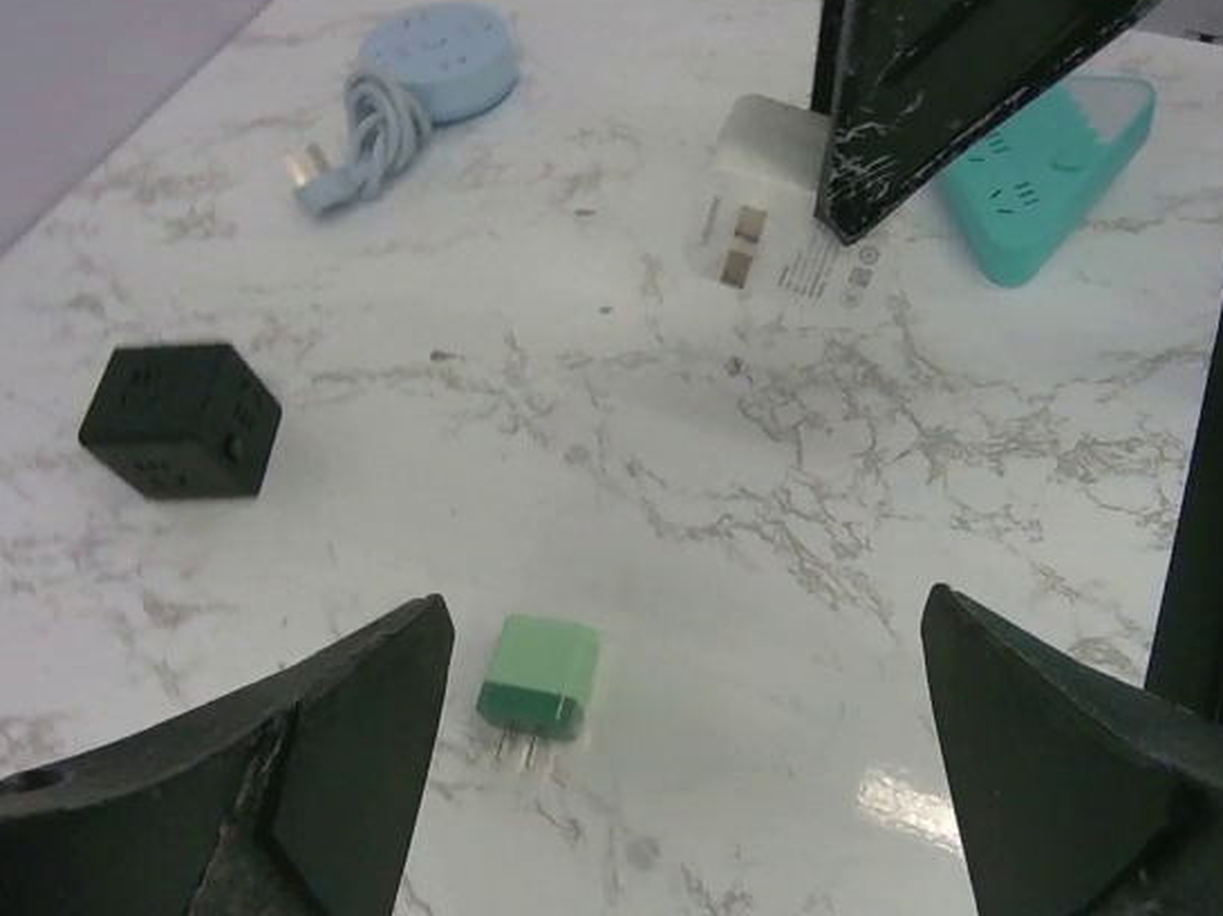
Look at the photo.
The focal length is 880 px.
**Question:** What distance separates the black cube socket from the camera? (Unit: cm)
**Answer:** 40.3 cm

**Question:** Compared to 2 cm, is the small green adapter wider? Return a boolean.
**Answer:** true

